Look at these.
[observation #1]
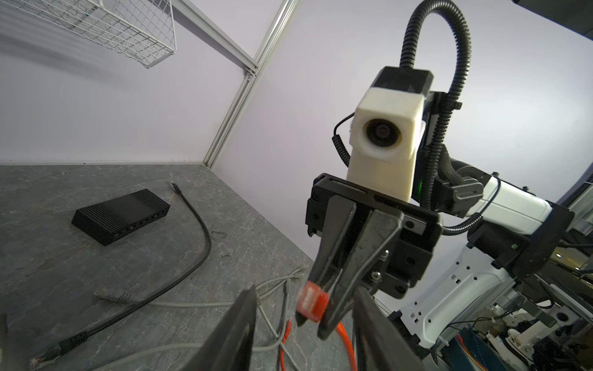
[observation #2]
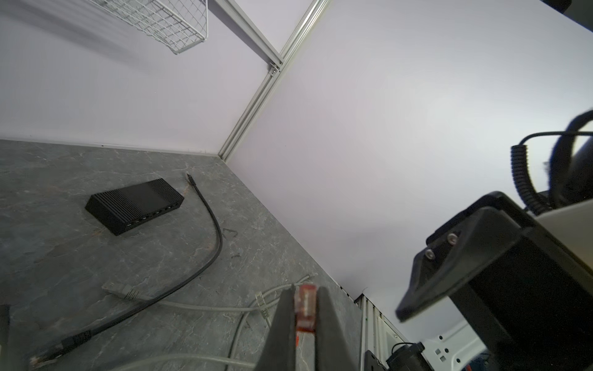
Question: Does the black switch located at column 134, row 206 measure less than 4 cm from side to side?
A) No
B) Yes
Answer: A)

